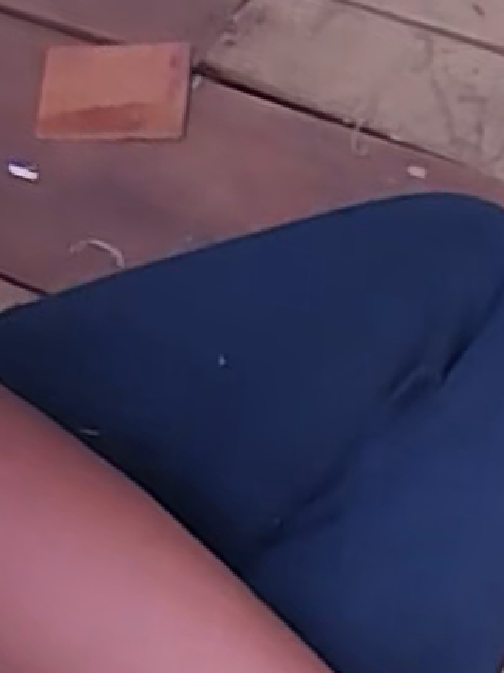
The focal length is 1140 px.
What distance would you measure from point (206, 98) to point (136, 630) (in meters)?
0.514

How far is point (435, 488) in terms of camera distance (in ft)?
1.404

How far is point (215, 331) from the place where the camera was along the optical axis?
461 millimetres

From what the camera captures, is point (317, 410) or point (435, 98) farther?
point (435, 98)

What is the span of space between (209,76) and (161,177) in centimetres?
9.4

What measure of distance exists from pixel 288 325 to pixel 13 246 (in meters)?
0.381

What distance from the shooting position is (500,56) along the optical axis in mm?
813

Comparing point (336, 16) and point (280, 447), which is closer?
point (280, 447)

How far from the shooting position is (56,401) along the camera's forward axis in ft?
1.497

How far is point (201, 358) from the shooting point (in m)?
0.455

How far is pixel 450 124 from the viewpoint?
784 millimetres

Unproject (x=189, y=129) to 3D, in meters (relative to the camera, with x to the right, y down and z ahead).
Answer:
(-0.042, -0.143, 0.815)

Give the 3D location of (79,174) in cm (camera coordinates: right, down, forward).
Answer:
(-11.6, -11.0, 80.4)

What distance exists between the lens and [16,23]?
89.1 cm

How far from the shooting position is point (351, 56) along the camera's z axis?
2.719 feet

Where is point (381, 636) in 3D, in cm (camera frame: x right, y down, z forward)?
(5.0, 11.7, 43.7)

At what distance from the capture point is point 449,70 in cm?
81.4

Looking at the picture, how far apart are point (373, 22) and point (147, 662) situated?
584 mm

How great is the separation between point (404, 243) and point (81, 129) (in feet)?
1.345

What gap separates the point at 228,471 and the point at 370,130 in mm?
411

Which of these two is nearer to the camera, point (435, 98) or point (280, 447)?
point (280, 447)
